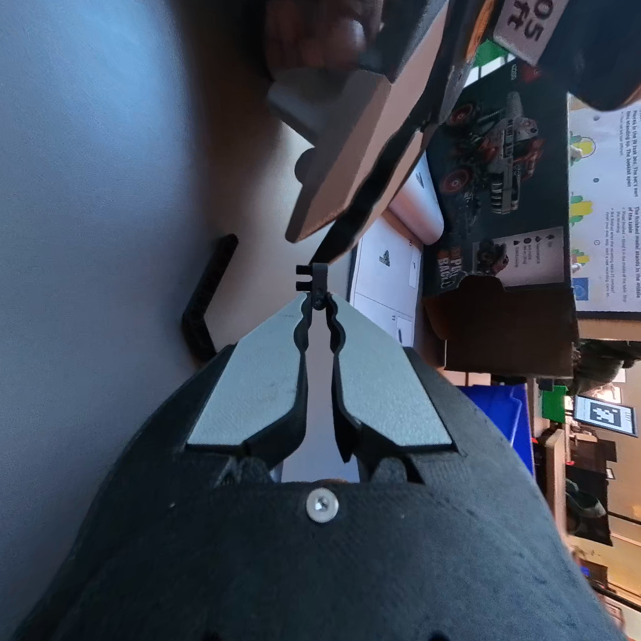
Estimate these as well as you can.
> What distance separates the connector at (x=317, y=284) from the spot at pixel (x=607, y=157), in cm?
49.7 centimetres
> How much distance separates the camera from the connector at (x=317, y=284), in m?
0.135 metres
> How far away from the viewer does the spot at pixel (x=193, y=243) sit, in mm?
145 millimetres
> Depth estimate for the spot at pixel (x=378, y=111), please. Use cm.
9.7 centimetres
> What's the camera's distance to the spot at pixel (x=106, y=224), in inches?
4.7 inches
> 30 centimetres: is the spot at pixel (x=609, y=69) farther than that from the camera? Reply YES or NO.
NO
